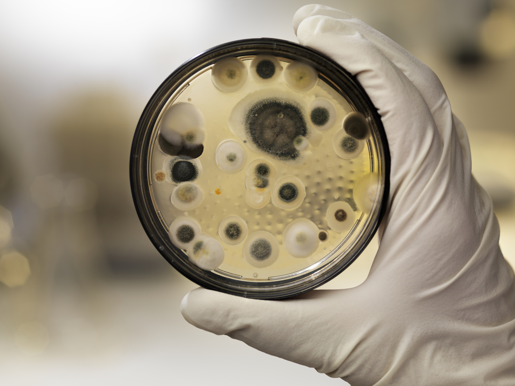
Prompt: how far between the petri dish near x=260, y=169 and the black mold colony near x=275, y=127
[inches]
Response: about 0.6 in

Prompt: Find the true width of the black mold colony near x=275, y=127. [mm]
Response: about 20 mm

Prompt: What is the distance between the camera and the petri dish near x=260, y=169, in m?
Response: about 0.116 m

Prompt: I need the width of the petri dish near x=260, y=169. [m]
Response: about 0.092 m

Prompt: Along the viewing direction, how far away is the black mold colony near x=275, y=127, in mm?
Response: about 115 mm

